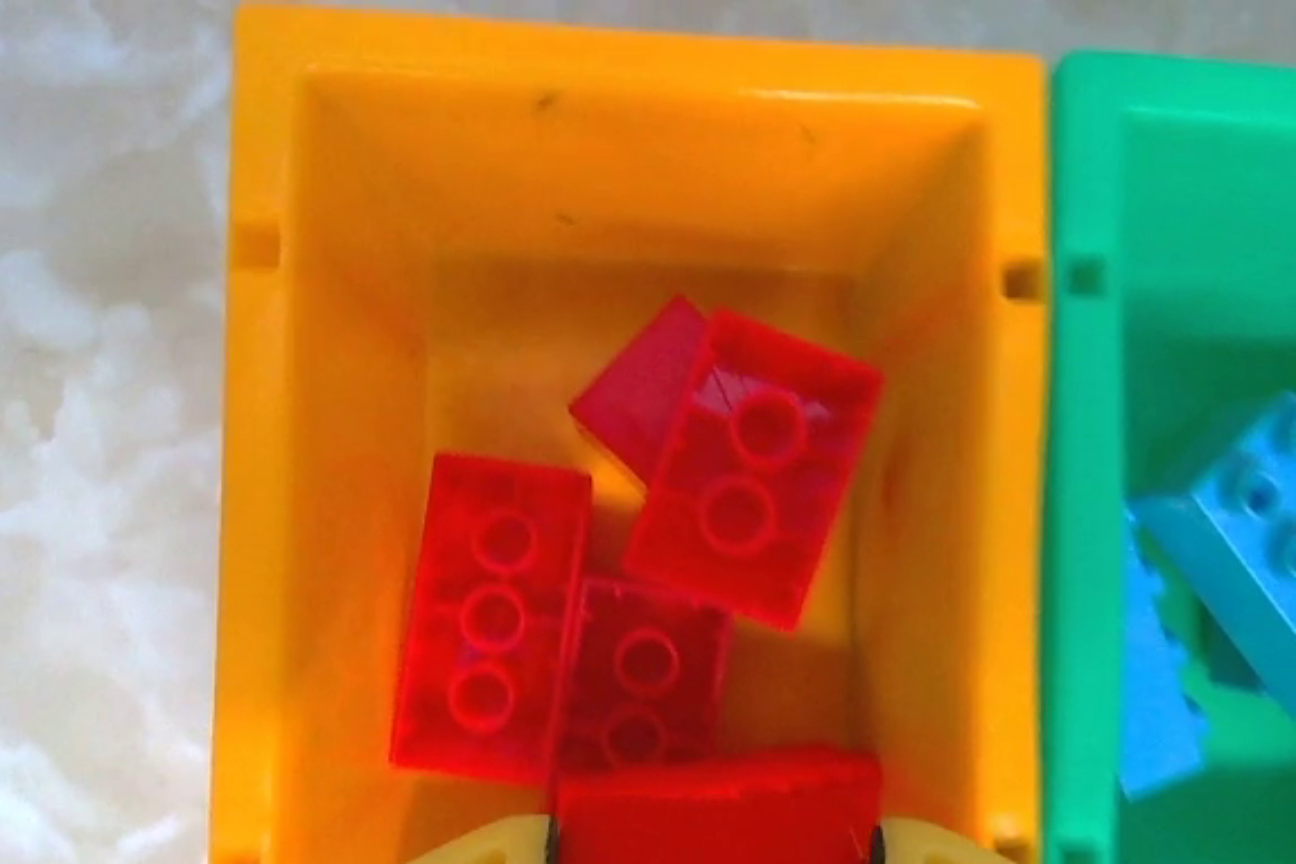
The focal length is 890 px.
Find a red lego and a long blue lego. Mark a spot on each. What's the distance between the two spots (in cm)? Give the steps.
Red lego: at (504, 535), depth ≈ 18.0 cm
Long blue lego: at (1288, 547), depth ≈ 16.6 cm
Gap across the image ≈ 15.1 cm
Depth gap = 18.0 - 16.6 = 1.4 cm
Distance = sqrt(gap across the image^2 + depth gap^2) = sqrt(15.1^2 + 1.4^2) = 15.2 cm
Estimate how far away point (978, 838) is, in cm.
13.5
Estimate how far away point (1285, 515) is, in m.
0.168
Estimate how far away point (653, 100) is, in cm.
13.1
